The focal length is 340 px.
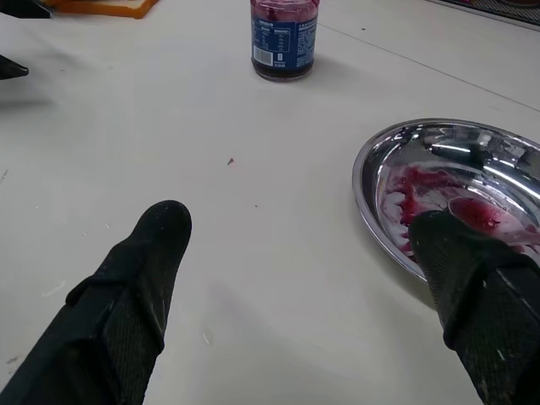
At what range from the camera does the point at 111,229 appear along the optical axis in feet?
0.64

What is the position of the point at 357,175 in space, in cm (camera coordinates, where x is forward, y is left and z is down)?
(19.9, -5.1, -1.6)

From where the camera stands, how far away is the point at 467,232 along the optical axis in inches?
3.19

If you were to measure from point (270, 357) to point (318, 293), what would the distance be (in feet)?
0.13

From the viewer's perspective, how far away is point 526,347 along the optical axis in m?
0.06

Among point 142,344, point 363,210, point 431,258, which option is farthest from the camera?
point 363,210

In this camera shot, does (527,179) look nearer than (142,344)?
No

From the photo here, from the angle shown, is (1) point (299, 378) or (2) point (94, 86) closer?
(1) point (299, 378)

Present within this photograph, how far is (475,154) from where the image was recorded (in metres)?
0.23

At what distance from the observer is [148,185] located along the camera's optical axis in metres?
0.22

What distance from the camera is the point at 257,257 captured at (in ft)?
0.61

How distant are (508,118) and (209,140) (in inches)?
9.43

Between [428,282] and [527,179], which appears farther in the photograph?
[527,179]

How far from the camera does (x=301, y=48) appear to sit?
0.28 metres

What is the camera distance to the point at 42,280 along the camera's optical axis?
0.573 feet

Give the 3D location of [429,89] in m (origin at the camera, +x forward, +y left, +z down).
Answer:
(0.301, -0.143, -0.102)

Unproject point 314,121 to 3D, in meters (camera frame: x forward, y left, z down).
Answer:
(0.266, -0.035, -0.064)

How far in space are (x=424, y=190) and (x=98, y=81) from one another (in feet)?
0.94

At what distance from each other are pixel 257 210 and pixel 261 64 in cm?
15.2

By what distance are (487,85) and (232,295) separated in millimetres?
299

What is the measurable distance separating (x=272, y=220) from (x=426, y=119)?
0.426 feet

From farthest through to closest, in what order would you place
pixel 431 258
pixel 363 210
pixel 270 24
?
pixel 270 24 → pixel 363 210 → pixel 431 258

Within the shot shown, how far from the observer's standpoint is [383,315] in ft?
0.54
